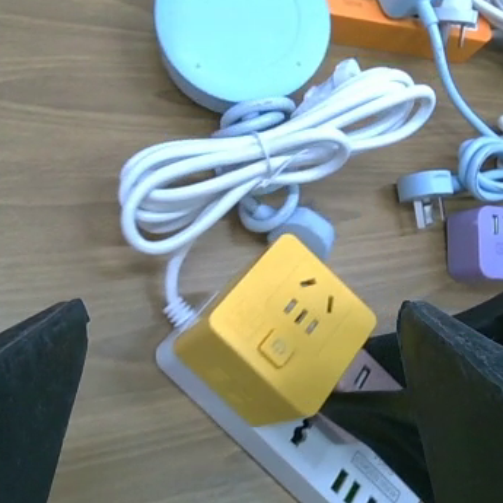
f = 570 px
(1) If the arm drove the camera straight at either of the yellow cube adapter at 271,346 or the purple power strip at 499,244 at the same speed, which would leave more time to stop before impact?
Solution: the purple power strip
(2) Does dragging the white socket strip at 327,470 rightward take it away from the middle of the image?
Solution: yes
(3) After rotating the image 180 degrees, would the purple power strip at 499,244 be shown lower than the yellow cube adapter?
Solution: yes
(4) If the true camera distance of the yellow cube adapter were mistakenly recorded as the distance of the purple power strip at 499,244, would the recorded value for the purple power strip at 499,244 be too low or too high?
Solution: too low
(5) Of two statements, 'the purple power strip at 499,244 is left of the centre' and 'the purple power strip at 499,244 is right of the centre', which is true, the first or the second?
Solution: the second
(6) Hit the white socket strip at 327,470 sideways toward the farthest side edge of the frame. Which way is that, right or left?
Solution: left
